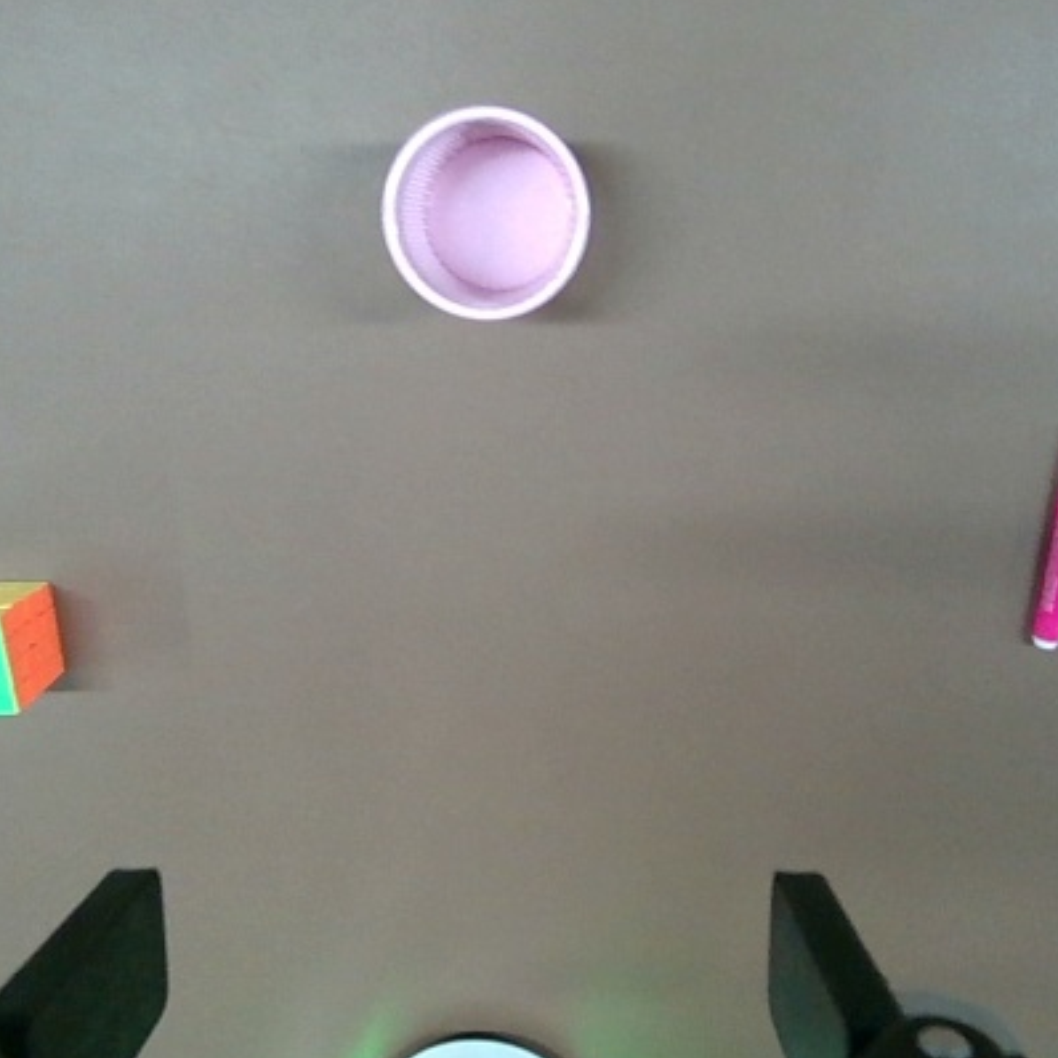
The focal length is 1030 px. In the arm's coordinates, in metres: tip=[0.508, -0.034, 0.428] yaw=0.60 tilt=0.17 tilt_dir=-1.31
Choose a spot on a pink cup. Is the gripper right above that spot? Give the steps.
Pink cup: pixel (485, 198)
Spot straight below the gripper: (555, 472)
Error right in the image ≈ -0.033 m
Error up in the image ≈ 0.148 m
Image right, in the arm's axes = (cos(yaw), sin(yaw)) = (cos(0.60), sin(0.60)) = (0.825, 0.565)
Image up, in the arm's axes = (-sin(yaw), cos(yaw)) = (-0.565, 0.825)
Move = error right × image right + error up × image up = -0.033 × (0.825, 0.565) + 0.148 × (-0.565, 0.825) = (-0.111, 0.103) m
Target = tip + move = (0.508, -0.034) + (-0.111, 0.103) = (0.397, 0.069) m
Distance to move = √((-0.111)² + 0.103²) = 0.151 m
Lined up (within 0.02 m)? 0.151 ≥ 0.02, so no
